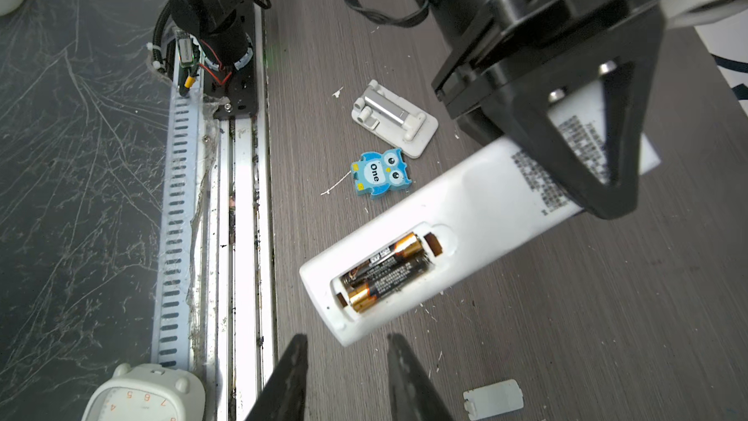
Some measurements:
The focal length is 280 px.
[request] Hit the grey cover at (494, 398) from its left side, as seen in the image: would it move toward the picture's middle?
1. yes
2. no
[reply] 2
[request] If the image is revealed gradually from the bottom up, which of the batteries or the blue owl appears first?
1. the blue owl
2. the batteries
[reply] 2
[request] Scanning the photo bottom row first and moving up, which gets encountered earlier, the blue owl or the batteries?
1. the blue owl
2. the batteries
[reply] 2
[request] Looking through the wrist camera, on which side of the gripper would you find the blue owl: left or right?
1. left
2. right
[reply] 2
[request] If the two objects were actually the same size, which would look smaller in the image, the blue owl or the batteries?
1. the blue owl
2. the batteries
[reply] 1
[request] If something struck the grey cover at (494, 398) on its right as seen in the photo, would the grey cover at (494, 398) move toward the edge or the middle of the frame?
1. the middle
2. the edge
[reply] 1
